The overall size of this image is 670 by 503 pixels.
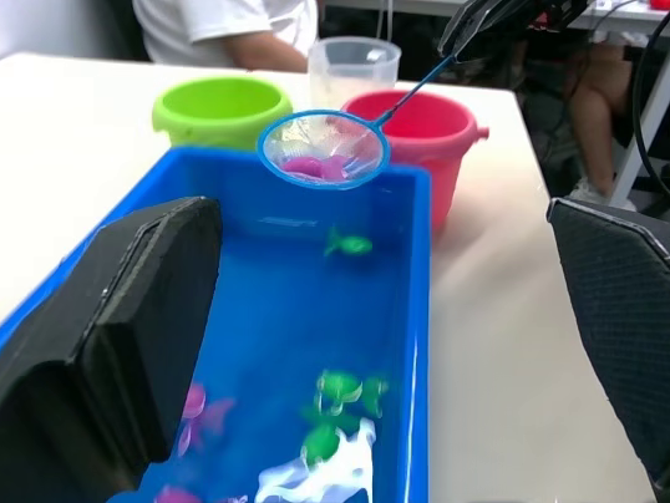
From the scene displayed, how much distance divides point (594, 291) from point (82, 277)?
0.078 m

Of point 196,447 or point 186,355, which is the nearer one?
point 186,355

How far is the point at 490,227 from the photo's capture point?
0.412 m

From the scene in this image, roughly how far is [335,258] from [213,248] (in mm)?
255

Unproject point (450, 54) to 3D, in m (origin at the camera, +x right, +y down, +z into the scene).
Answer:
(0.073, -0.125, 0.302)

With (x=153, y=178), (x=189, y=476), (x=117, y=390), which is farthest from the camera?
(x=153, y=178)

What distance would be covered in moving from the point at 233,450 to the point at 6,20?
84.1cm

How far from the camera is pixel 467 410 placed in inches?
10.44

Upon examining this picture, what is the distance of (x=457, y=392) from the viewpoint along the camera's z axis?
0.274 meters

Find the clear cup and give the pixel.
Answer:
(355,67)

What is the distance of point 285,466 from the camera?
23.0 cm

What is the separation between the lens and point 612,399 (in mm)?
76

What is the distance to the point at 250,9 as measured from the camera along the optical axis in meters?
0.853

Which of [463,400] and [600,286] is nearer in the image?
[600,286]

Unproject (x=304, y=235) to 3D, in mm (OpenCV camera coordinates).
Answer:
(-22, -11, 356)

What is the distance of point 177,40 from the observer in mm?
881

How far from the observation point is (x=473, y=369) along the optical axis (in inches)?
11.46

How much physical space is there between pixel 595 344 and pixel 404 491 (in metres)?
0.112
